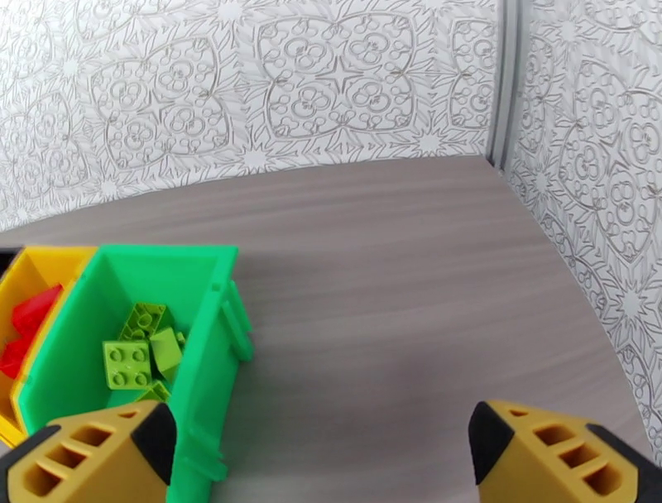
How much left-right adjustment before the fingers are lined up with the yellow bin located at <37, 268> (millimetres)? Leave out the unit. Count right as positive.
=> -282
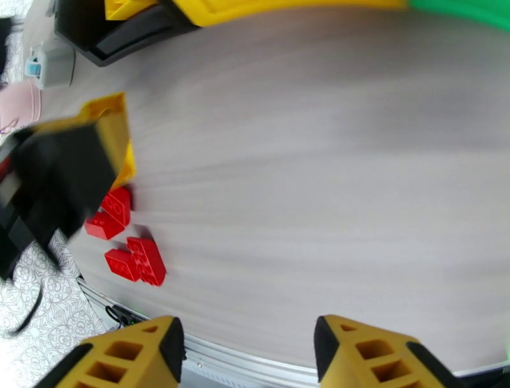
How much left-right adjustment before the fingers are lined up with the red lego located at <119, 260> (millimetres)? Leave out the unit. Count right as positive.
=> -177
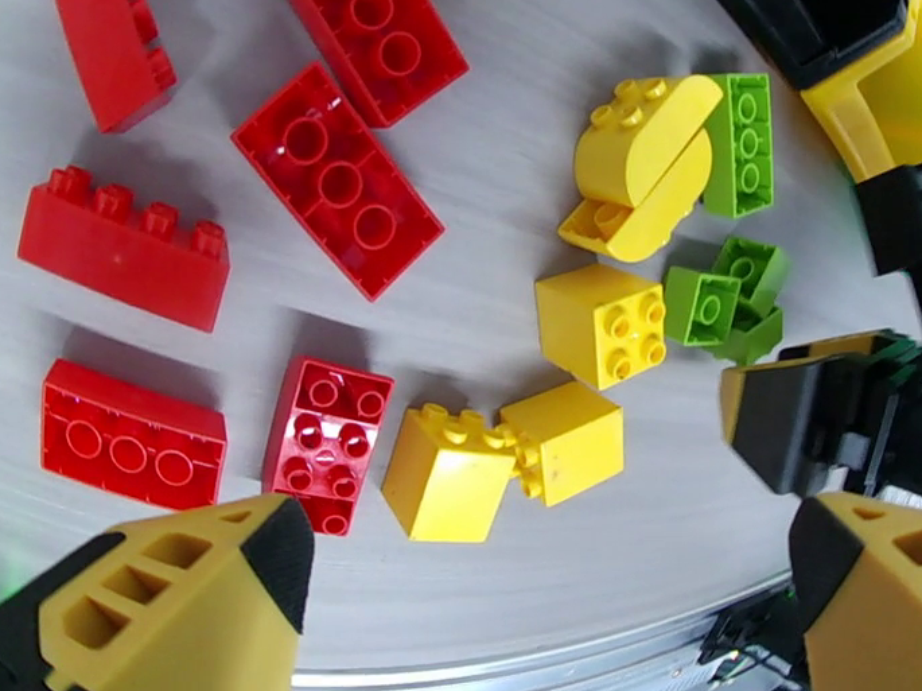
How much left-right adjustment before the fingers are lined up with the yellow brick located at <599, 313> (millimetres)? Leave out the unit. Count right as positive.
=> 20
